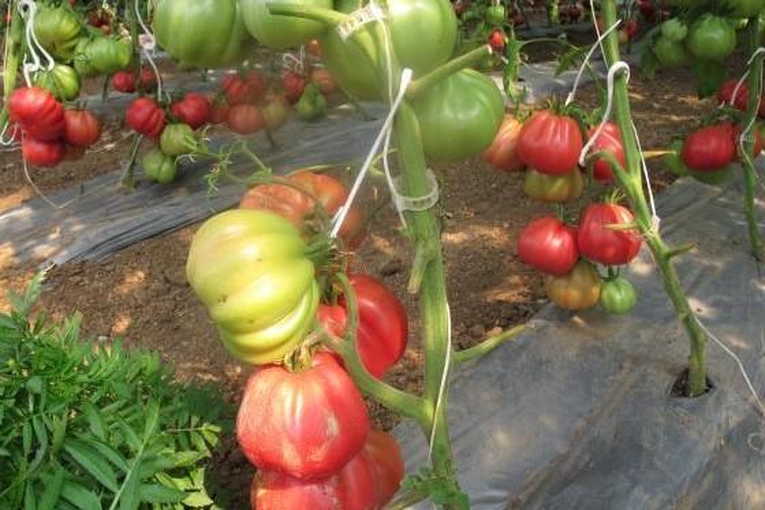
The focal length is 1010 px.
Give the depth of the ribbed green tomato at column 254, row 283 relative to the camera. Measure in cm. Around 59.2 centimeters
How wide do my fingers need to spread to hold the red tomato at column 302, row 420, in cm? Around 8.1 centimeters
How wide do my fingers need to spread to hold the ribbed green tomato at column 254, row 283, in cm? Around 9.2 centimeters
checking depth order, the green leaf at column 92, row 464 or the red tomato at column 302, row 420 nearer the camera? The red tomato
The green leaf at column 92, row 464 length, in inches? Around 2.0 inches
